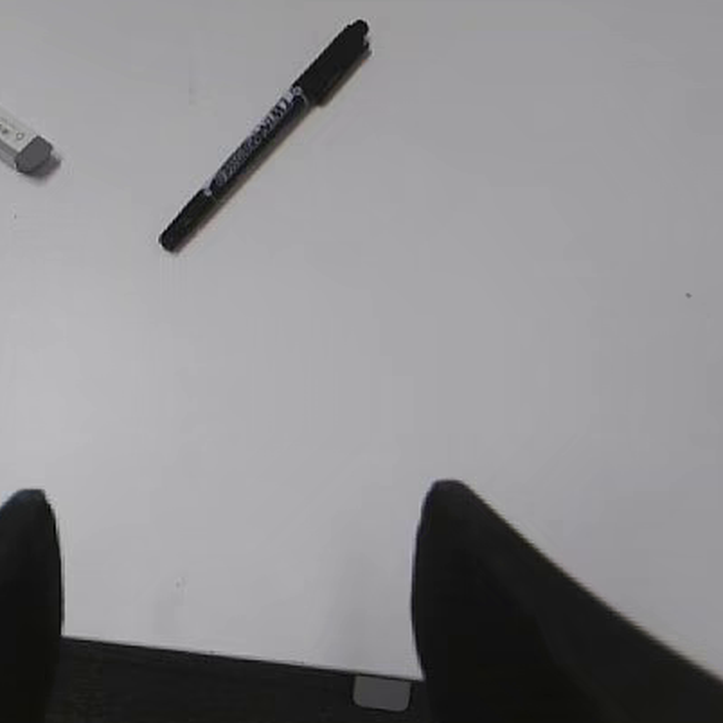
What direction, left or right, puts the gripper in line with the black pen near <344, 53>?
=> Looks like right.
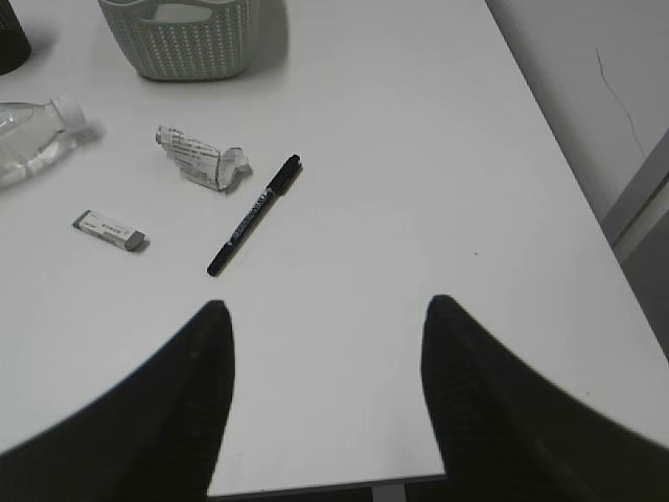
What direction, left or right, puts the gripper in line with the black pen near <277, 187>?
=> Looks like left.
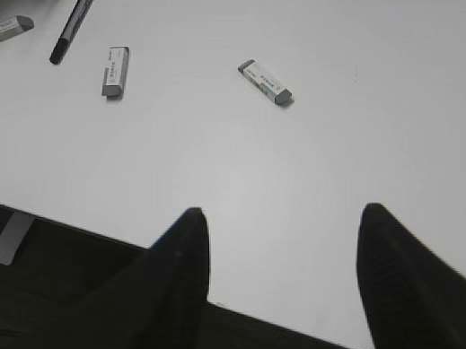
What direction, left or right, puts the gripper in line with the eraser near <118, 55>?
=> Looks like left.
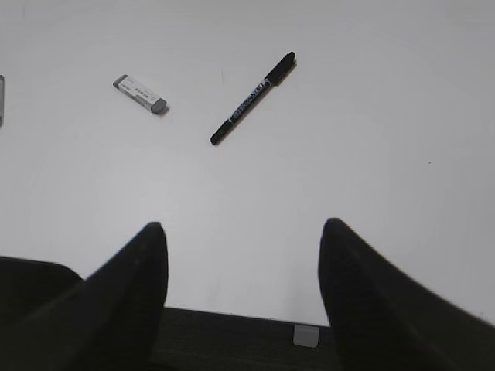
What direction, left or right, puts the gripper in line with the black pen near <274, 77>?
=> Looks like right.
